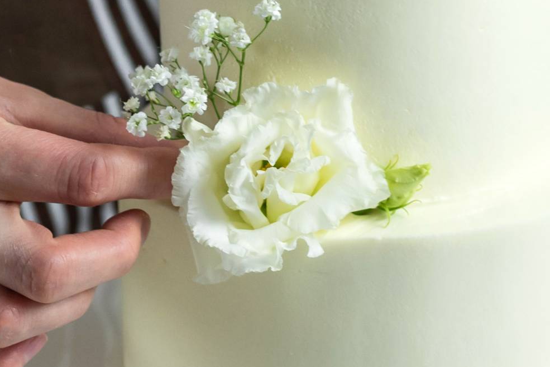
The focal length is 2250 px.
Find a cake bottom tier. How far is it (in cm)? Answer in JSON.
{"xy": [413, 320], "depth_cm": 76.5}
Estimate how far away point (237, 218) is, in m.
0.721
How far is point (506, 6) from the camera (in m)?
0.765
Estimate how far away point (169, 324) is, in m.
0.802
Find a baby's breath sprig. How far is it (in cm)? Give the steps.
Pixel: (189, 88)
Edges: (130, 131), (277, 2)
Apparent size = √((277 − 130)² + (131 − 2)²) = 196 px
Actual size ≈ 6.3 cm
Depth = focal length × actual size / apparent size = 2250 × 6.3 / 196 = 72.3 cm
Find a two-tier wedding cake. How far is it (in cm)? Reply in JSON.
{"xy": [338, 130], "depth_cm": 73.0}
